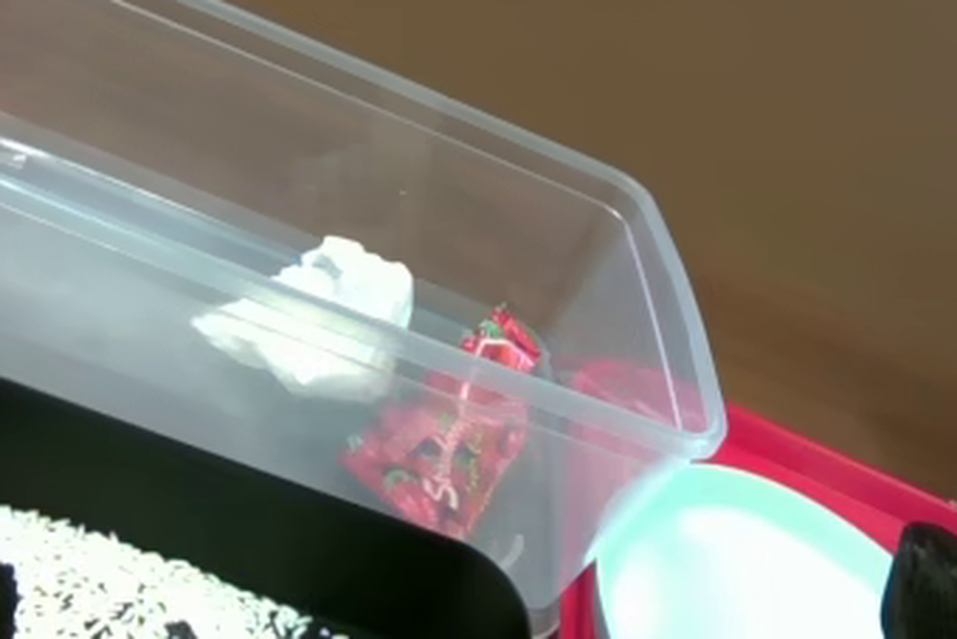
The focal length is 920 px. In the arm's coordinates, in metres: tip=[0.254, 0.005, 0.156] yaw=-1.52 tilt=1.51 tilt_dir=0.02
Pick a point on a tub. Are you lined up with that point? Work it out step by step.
Tub: at (195, 133)
Spot straight below the gripper: below the picture
Error right in the picture ~ -0.071 m
Error up in the picture ~ 0.318 m
Picture right, in the arm's axes = (cos(yaw), sin(yaw)) = (cos(-1.52), sin(-1.52)) = (0.051, -0.999)
Picture up, in the arm's axes = (-sin(yaw), cos(yaw)) = (0.999, 0.051)
Move = error right * picture right + error up * picture up = -0.071 * (0.051, -0.999) + 0.318 * (0.999, 0.051) = (0.314, 0.087) m
Target = tip + move = (0.254, 0.005) + (0.314, 0.087) = (0.568, 0.092) m
Length of the move = sqrt(0.314**2 + 0.087**2) = 0.326 m
Lined up (within 0.02 m)? 0.326 >= 0.02, so no
